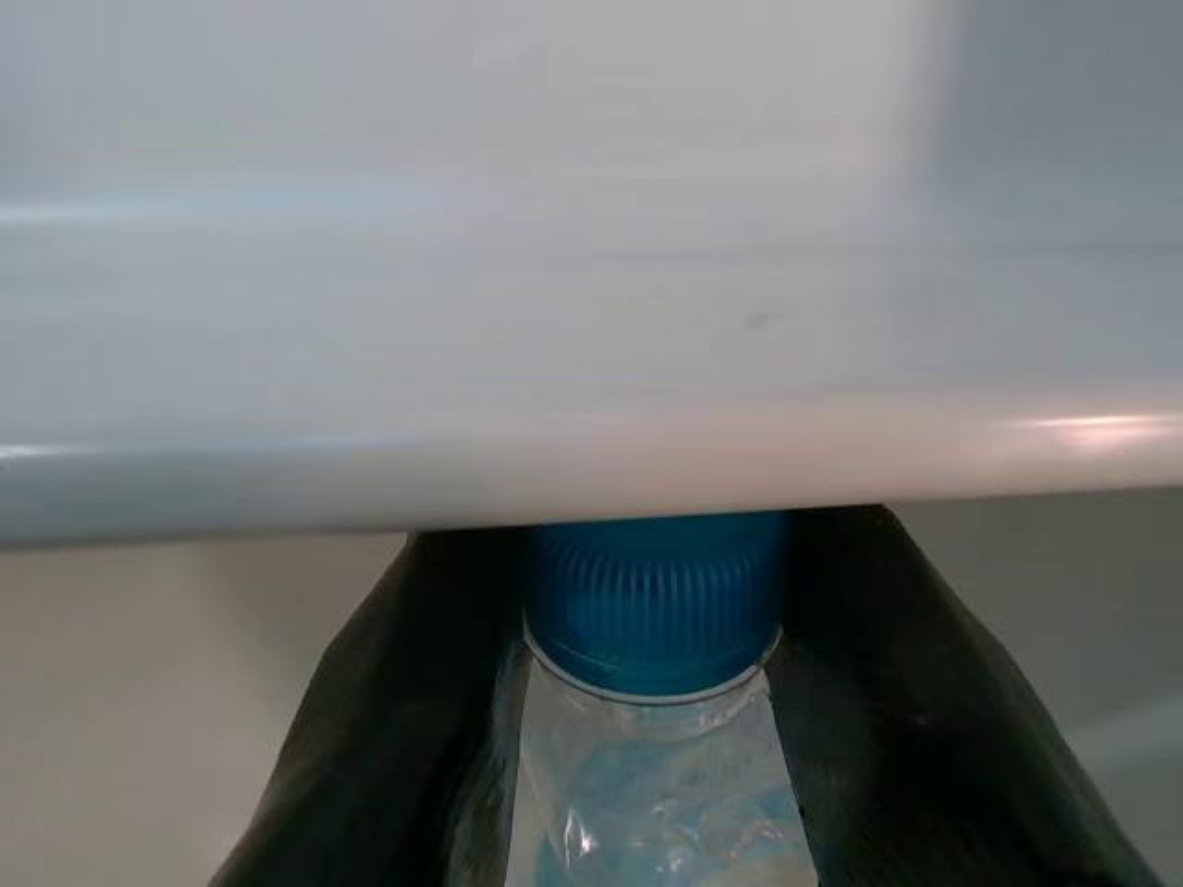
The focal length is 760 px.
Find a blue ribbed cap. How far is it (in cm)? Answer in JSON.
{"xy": [651, 601], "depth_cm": 7.3}
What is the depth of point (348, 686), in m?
0.064
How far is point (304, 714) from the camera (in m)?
0.066
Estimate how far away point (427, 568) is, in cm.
7.2
